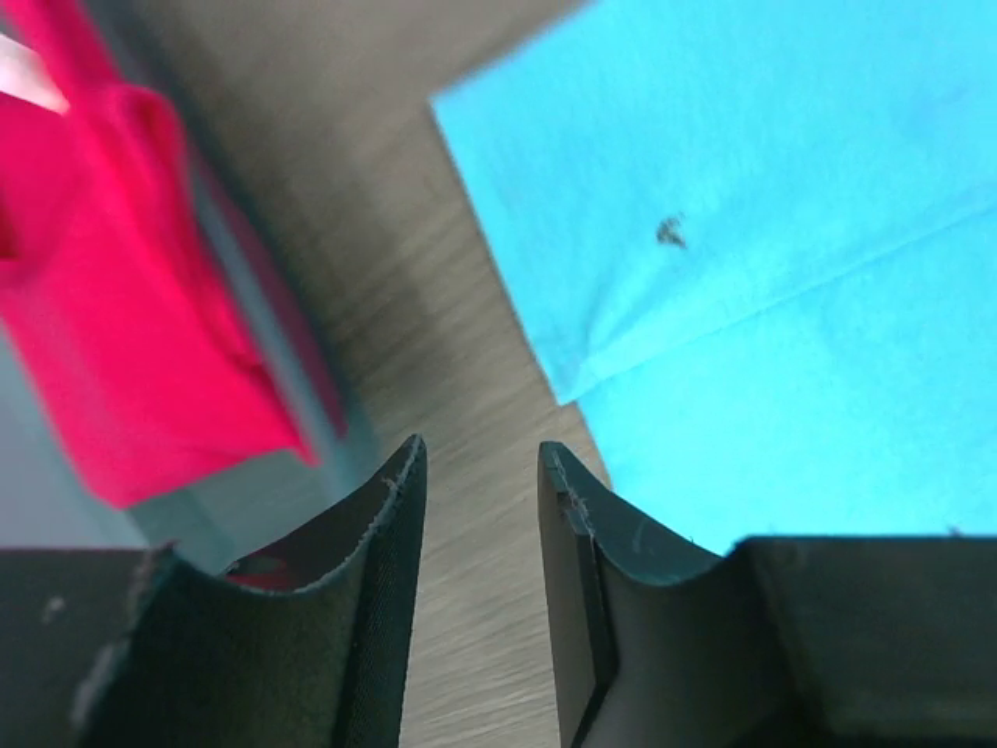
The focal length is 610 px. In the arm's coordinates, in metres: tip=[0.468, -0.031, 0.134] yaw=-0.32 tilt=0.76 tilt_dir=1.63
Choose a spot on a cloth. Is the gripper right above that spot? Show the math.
Cloth: pixel (736, 195)
Where the gripper would land: (577, 376)
Offset right in the image ≈ 0.057 m
Offset up in the image ≈ 0.070 m
Image right, in the arm's axes = (cos(yaw), sin(yaw)) = (cos(-0.32), sin(-0.32)) = (0.949, -0.315)
Image up, in the arm's axes = (-sin(yaw), cos(yaw)) = (0.315, 0.949)
Move = offset right × image right + offset up × image up = 0.057 × (0.949, -0.315) + 0.070 × (0.315, 0.949) = (0.076, 0.048) m
New position = tip + move = (0.468, -0.031) + (0.076, 0.048) = (0.544, 0.017) m
Length of the move = √(0.076² + 0.048²) = 0.090 m
Lined up (within 0.02 m)? 0.090 ≥ 0.02, so no
